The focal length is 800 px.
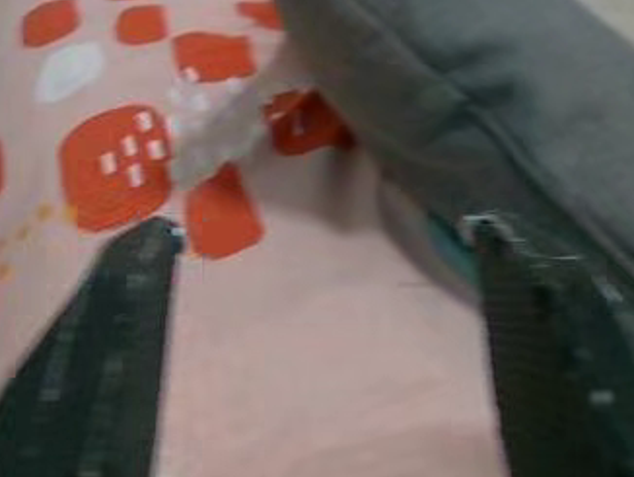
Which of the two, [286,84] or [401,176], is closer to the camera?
[401,176]

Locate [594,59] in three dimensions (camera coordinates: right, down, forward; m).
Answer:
(0.126, -0.082, 0.360)

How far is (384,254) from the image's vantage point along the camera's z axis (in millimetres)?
394

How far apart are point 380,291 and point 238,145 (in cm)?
11.5

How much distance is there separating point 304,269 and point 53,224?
0.13 meters

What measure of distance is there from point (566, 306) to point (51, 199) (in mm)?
368

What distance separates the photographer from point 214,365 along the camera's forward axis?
1.147ft

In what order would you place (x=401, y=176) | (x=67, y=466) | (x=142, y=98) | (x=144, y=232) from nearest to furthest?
1. (x=67, y=466)
2. (x=144, y=232)
3. (x=401, y=176)
4. (x=142, y=98)

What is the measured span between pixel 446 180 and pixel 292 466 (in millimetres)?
138

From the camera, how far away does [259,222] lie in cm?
39.4

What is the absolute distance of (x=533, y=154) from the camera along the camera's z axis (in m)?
0.33

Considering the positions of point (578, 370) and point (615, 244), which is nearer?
point (578, 370)

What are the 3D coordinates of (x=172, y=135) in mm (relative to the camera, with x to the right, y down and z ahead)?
(-82, -58, 434)

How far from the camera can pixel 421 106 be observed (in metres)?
0.33

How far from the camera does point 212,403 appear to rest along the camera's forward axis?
0.34 meters

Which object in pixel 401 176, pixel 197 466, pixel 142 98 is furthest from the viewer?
pixel 142 98

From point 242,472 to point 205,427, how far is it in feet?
0.08

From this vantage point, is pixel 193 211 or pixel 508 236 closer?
pixel 508 236

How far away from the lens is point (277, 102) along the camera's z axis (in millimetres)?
453

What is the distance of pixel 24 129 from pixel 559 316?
1.405 feet

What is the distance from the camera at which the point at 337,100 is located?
0.36 metres

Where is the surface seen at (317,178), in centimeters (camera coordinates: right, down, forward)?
(0.0, -3.2, 41.5)

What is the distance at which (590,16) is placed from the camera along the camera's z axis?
41.3 centimetres
